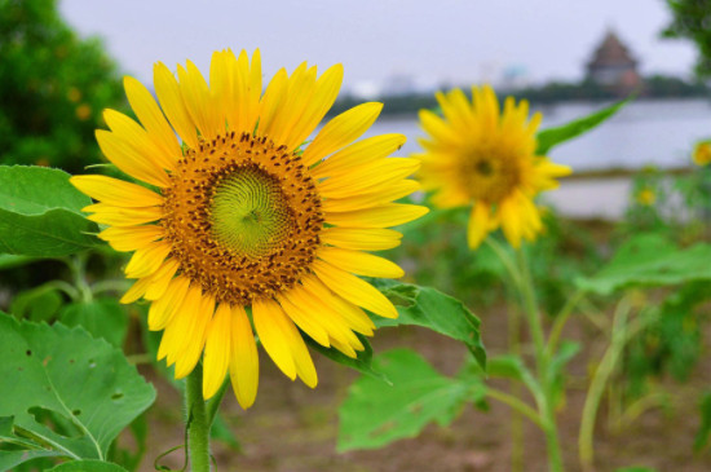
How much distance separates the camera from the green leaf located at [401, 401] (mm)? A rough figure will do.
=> 1332 mm
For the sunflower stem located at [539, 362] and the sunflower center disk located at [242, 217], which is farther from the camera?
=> the sunflower stem
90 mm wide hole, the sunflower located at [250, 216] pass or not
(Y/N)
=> N
